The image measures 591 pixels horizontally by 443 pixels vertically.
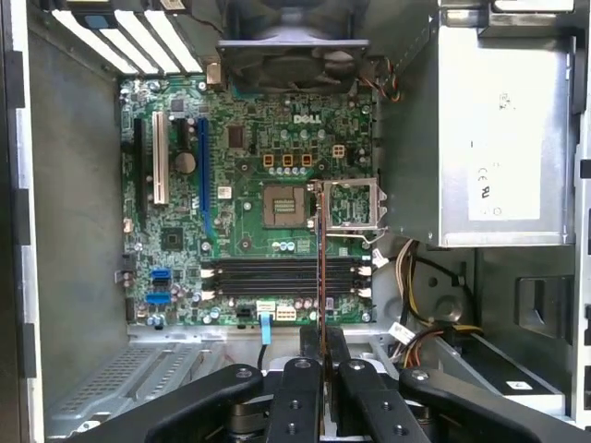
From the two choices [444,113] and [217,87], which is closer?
[444,113]

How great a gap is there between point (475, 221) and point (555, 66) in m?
0.102

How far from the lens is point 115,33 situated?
26.7 cm

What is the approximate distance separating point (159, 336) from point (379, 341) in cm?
22.7

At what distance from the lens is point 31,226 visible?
8.15 inches

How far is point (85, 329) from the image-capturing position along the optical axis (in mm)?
299

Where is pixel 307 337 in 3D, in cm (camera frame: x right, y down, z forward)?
(0.4, 4.6, 15.1)

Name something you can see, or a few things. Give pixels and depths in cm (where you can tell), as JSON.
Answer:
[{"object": "fan", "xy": [291, 47], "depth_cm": 21.5}, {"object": "ram", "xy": [320, 258]}, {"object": "power supply", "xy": [499, 139], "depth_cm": 21.5}]

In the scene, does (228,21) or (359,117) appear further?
(359,117)

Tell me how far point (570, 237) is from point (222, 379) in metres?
0.220

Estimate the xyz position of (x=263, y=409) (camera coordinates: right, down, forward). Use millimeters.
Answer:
(-9, 53, 105)

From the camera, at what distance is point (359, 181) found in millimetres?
340

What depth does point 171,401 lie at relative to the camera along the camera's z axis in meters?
0.093

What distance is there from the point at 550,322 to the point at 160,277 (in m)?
0.319

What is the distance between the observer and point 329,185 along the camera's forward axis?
35.1cm

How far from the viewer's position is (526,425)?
0.266ft

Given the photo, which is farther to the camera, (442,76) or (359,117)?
(359,117)

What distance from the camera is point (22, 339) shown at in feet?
0.680
